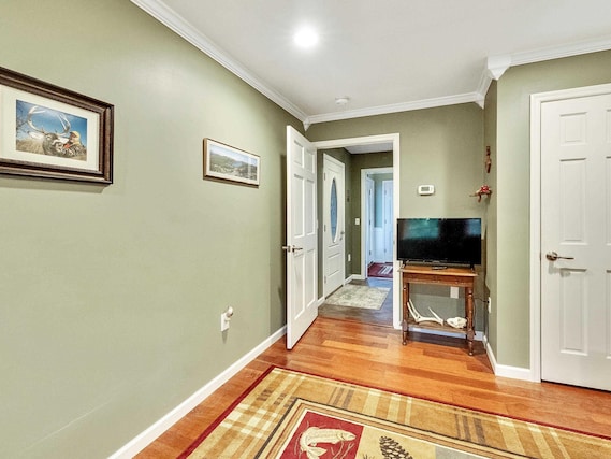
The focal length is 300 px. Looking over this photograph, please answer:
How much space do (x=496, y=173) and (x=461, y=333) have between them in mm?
1519

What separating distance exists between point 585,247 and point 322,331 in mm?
2325

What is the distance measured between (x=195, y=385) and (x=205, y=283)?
0.67m

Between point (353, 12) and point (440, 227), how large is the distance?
2026mm

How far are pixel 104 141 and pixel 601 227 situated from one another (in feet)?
10.1

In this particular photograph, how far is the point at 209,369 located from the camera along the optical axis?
2087mm

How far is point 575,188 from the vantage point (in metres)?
2.14

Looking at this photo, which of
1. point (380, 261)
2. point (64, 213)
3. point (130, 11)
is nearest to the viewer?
point (64, 213)

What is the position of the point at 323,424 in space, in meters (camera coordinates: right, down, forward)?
(0.11, 1.16, 1.79)

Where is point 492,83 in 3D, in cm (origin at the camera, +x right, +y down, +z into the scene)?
(154, -121, 249)

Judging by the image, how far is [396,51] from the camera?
215 cm

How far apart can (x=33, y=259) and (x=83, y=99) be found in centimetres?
71

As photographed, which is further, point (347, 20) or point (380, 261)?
point (380, 261)

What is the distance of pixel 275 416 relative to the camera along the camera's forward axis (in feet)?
6.06

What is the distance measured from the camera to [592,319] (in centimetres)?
213

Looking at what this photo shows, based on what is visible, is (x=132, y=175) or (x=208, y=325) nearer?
(x=132, y=175)

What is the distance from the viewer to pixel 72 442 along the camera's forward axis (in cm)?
128

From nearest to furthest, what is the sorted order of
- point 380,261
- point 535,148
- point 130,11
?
point 130,11, point 535,148, point 380,261

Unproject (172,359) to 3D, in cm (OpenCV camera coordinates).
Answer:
(-80, 78, 178)

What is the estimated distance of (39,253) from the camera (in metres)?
1.17

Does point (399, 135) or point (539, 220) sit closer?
point (539, 220)

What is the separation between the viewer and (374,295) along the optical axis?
4.75 meters

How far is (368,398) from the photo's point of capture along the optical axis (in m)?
2.05
